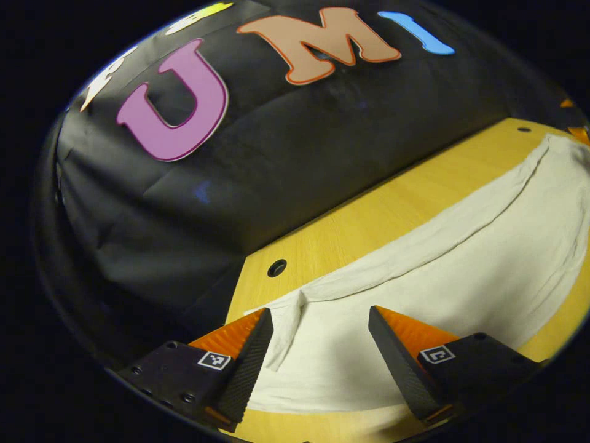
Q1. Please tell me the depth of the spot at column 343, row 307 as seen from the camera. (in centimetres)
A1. The spot at column 343, row 307 sits 23.4 centimetres from the camera.

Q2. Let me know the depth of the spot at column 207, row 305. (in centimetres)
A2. The distance from the camera to the spot at column 207, row 305 is 63.5 centimetres.

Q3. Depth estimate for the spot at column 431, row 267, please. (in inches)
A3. The spot at column 431, row 267 appears at a camera distance of 7.7 inches.

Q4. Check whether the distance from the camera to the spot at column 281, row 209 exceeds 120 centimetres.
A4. No.

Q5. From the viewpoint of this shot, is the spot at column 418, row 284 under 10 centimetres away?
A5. No.

